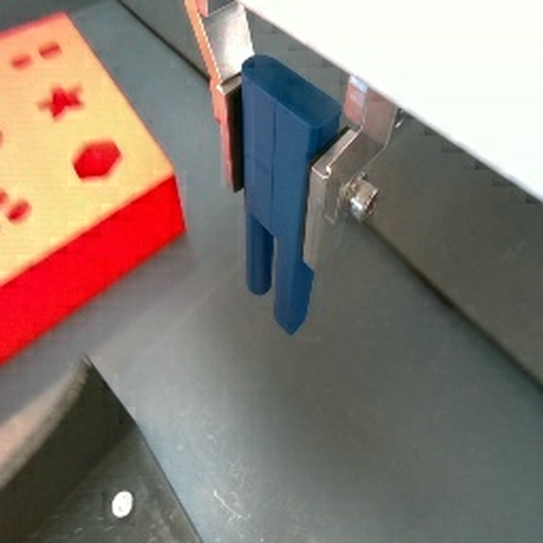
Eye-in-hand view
[request] Work out how far pixel column 425, row 79 is from the camera's viewpoint. In cm, please. Answer in a sentence.
[reply] Pixel column 425, row 79 appears at a camera distance of 6.2 cm.
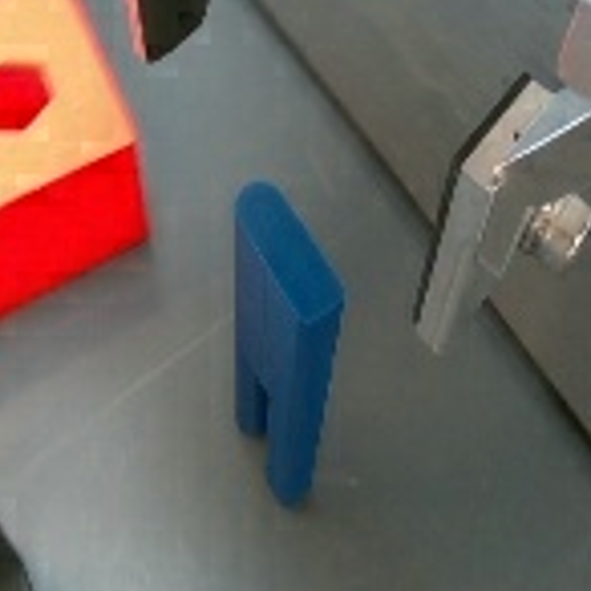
[request] Work out how far pixel column 301, row 503 is from the camera's viewpoint. In cm, please. Answer in a sentence.
[reply] Pixel column 301, row 503 appears at a camera distance of 25.0 cm.
